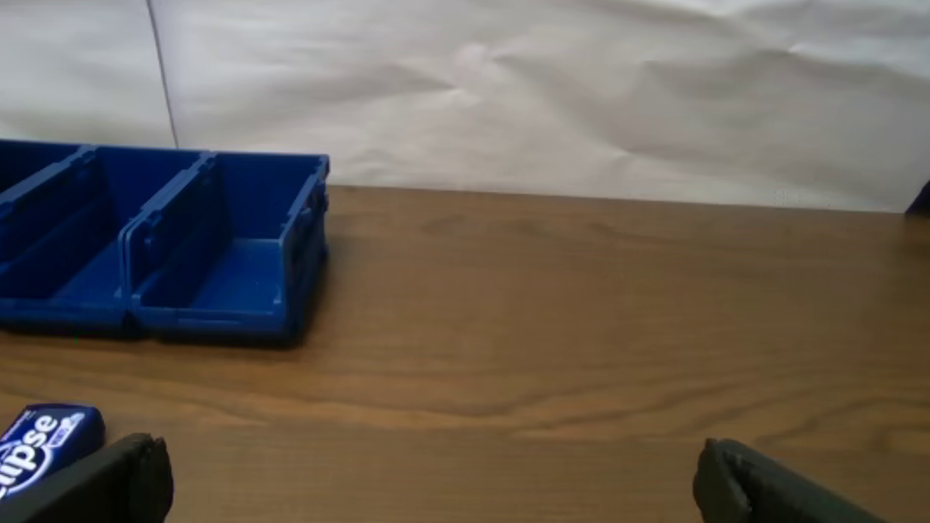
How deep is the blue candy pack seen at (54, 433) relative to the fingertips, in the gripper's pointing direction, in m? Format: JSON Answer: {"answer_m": 0.129}
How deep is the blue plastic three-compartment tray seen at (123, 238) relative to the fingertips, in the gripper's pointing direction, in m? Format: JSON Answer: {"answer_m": 0.232}
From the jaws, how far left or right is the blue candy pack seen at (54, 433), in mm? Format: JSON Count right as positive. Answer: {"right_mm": -193}
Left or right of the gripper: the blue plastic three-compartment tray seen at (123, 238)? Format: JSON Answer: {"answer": "left"}
